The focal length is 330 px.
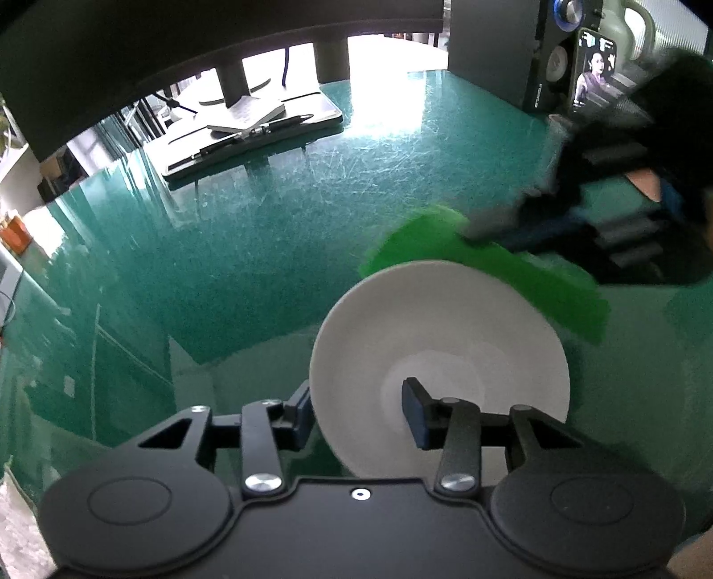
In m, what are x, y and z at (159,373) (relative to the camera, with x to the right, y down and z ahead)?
(-0.136, 0.043, 0.189)

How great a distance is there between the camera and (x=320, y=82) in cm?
56.9

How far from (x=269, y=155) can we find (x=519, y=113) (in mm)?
347

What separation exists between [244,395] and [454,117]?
38.6 cm

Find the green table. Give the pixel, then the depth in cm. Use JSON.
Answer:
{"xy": [276, 231], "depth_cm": 25.2}

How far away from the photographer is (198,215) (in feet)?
0.897

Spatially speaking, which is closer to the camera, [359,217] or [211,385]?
[211,385]

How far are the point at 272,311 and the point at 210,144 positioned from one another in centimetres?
24.0

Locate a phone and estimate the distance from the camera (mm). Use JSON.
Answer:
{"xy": [594, 71], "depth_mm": 291}

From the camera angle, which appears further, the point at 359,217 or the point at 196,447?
the point at 359,217

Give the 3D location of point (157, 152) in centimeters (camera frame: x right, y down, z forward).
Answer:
(-29.0, -22.1, 36.6)

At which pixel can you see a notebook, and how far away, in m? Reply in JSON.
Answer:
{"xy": [249, 114], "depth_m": 0.344}

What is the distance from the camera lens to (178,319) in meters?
0.212

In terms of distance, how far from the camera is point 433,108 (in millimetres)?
372

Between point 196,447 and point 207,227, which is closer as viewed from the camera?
point 196,447

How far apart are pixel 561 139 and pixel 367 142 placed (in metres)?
0.253

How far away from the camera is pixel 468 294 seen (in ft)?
0.483

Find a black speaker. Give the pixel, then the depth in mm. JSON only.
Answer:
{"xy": [548, 58], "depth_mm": 301}

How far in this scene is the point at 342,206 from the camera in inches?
10.36

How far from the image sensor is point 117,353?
198mm

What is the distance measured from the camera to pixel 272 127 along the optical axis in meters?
0.326
